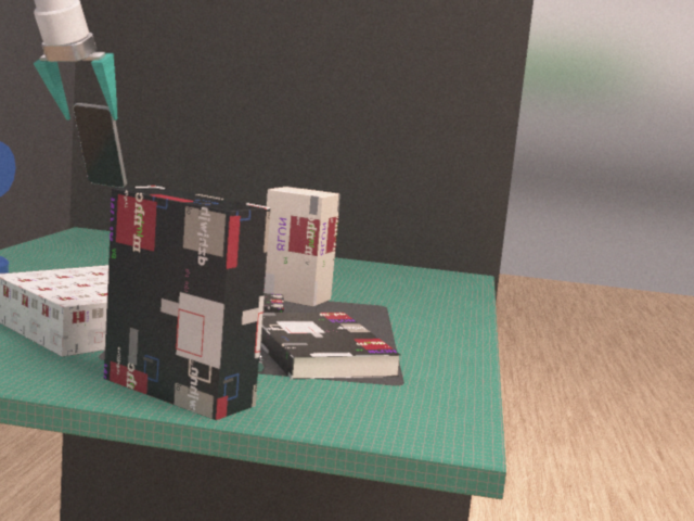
distance camera the phone seen at 100,144 From the viewpoint of this photo, the phone seen at 100,144 is 5.1 feet away.
distance camera the book seen at 325,346 From the viewpoint of this photo, the book seen at 325,346 is 3.5 feet away.
distance camera the box seen at 185,297 From the viewpoint of this photo, the box seen at 185,297 is 2.8 feet away.
